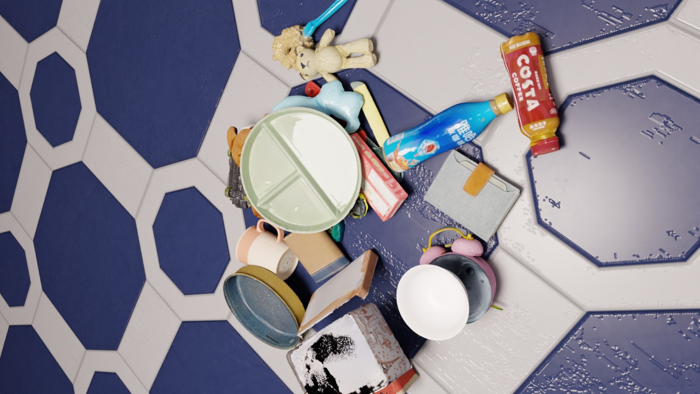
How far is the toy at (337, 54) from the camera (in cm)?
91.1
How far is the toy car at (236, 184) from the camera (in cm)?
107.5
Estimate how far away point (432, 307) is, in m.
0.754
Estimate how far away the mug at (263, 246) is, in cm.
103.1
